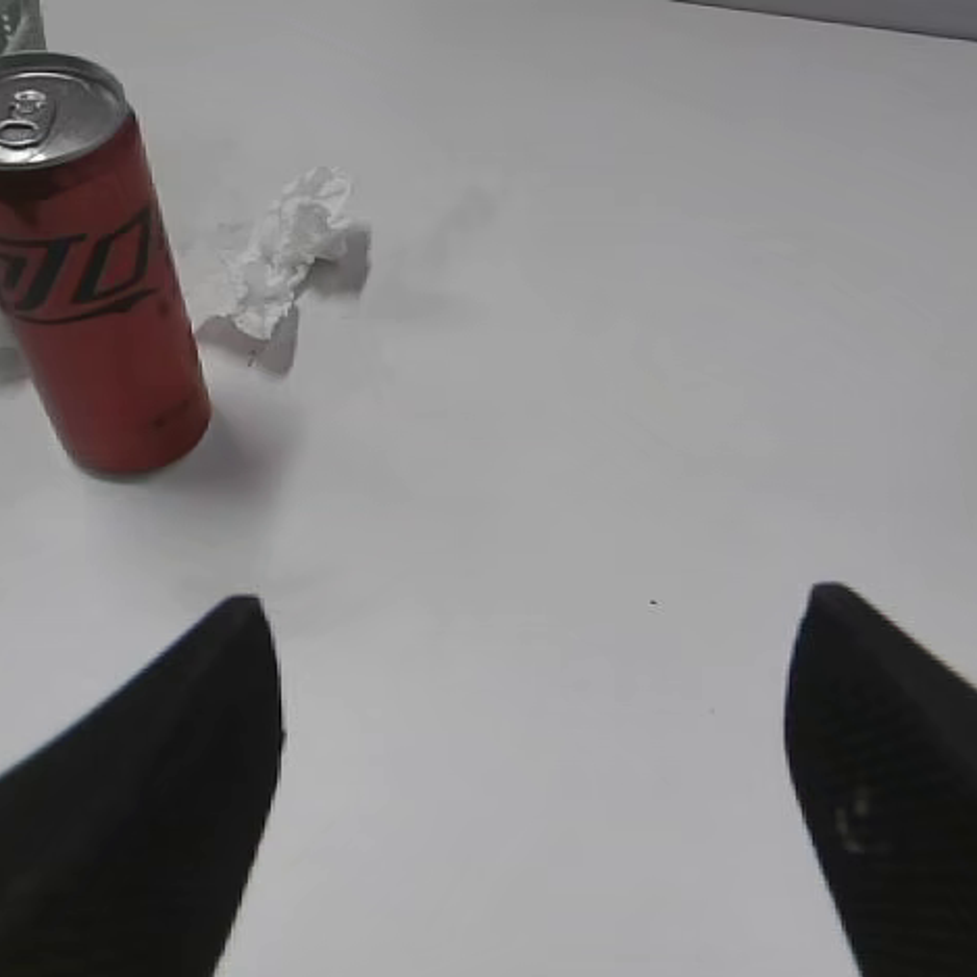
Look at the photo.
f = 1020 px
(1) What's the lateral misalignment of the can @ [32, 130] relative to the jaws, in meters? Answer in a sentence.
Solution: The left-right offset of the can @ [32, 130] with respect to the end effector is 0.134 m to the left.
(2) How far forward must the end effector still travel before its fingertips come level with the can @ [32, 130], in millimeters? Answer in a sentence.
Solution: For the fingertips to be even with the can @ [32, 130], the arm must advance 195 mm.
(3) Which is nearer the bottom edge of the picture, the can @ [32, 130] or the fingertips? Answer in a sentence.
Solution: The fingertips are nearer the bottom of the picture than the can @ [32, 130].
